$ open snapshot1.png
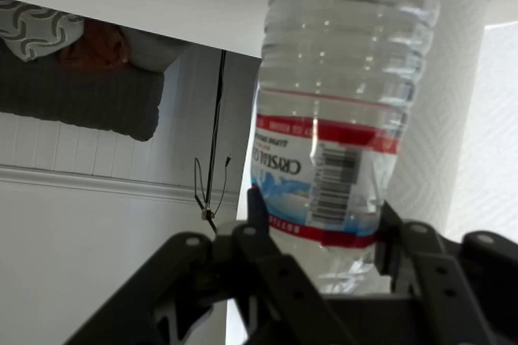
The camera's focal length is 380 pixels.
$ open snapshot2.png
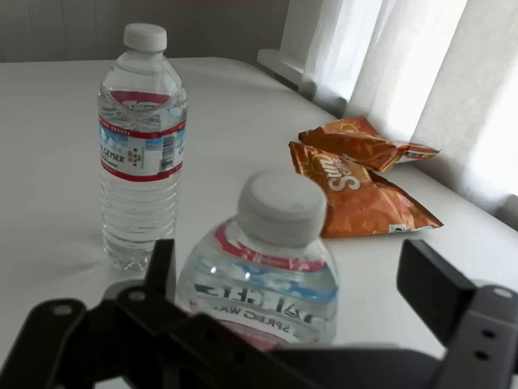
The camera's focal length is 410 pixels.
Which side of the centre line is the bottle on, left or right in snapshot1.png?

right

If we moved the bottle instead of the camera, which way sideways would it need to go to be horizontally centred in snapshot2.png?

right

